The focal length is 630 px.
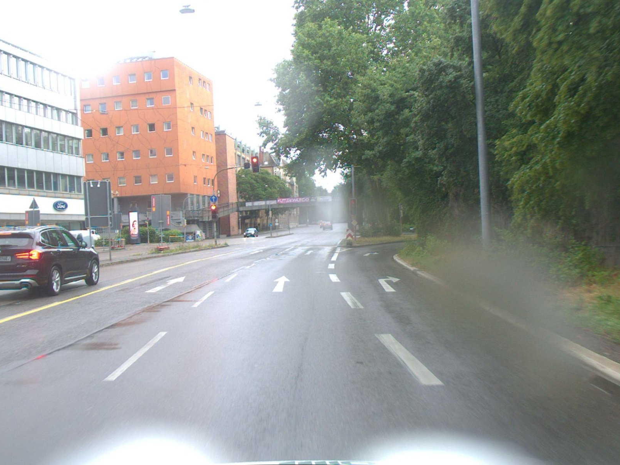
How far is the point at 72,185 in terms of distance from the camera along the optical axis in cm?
6014

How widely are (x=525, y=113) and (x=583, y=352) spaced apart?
10858 mm

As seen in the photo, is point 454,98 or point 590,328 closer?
point 590,328

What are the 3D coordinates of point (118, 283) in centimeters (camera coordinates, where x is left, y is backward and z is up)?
(562, -1825, -143)

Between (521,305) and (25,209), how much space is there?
4915 centimetres

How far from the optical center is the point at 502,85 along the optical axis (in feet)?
72.9

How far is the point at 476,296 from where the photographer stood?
13.1 m

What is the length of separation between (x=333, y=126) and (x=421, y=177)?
2925cm

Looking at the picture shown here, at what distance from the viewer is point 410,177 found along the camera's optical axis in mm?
32333

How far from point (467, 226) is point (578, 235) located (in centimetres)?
1287

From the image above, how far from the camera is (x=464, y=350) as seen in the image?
8047mm

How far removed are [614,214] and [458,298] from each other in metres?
6.81

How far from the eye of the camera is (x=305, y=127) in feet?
184

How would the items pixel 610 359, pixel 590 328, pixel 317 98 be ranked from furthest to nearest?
pixel 317 98 → pixel 590 328 → pixel 610 359

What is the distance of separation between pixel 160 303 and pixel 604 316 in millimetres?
8460

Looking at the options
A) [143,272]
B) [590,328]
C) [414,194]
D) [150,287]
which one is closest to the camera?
[590,328]

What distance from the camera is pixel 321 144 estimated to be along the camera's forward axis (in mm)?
56796

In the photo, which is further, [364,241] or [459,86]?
[364,241]

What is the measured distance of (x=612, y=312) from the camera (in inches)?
350

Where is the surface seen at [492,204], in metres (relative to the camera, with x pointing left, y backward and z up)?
(-7.72, -26.68, 1.15)

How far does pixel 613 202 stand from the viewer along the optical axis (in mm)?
17361

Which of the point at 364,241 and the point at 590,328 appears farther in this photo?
the point at 364,241

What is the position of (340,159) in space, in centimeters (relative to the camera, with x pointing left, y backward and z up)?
(-305, -6370, 713)
